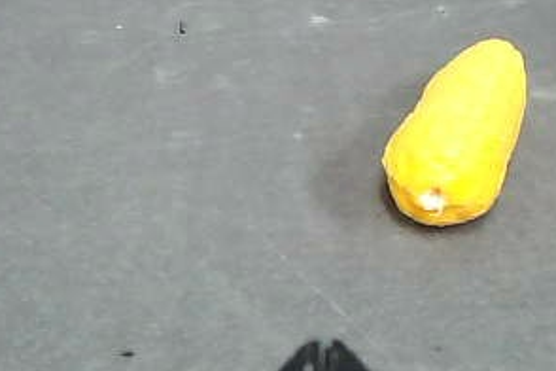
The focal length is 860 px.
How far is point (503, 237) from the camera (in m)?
0.338
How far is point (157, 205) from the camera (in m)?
0.346
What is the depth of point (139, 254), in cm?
32.2
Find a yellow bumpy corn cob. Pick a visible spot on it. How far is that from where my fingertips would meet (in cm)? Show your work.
Where the fingertips would meet: pixel (322, 369), depth ≈ 13.3 cm
Yellow bumpy corn cob: pixel (458, 135), depth ≈ 32.9 cm
Ahead = object depth - fingertip depth = 32.9 - 13.3 = 19.6 cm
Right of the fingertips ≈ 5.2 cm
Down from the fingertips ≈ -5.0 cm
Distance = sqrt(ahead^2 + right^2 + down^2) = sqrt(19.6^2 + 5.2^2 + (-5.0)^2) = 20.9 cm
